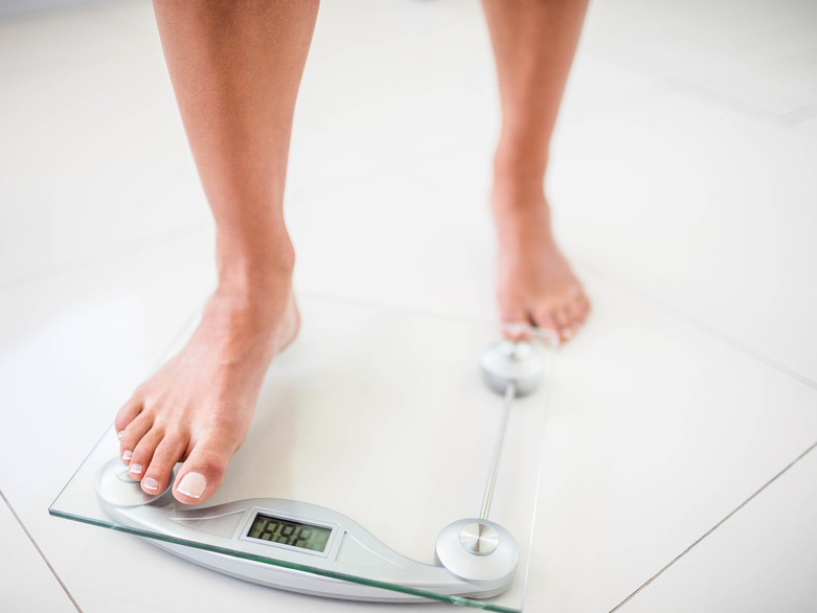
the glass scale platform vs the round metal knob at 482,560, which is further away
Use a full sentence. In this photo, of the glass scale platform and the round metal knob at 482,560, the more distant one is the glass scale platform.
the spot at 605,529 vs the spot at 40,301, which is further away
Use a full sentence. In this photo, of the spot at 605,529 and the spot at 40,301, the more distant one is the spot at 40,301.
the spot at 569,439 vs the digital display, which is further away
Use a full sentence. In this photo, of the spot at 569,439 and the digital display, the more distant one is the spot at 569,439.
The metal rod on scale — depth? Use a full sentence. Measured from the camera, the metal rod on scale is 58.1 cm away.
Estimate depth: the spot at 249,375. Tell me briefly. The spot at 249,375 sits 59.2 cm from the camera.
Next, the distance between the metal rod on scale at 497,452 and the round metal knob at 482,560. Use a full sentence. distance from the metal rod on scale at 497,452 to the round metal knob at 482,560 is roughly 10.0 cm
